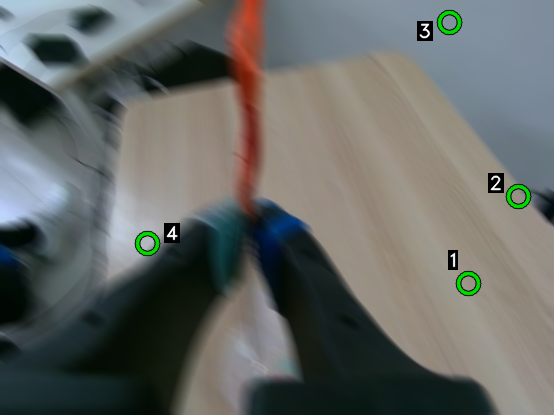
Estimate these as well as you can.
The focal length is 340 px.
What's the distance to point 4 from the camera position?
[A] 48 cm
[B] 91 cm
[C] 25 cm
A
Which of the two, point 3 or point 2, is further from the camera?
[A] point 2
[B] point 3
B
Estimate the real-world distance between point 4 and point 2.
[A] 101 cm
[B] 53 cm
B
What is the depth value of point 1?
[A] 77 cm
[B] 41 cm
B
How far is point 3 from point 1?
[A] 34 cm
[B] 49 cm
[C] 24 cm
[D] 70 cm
D
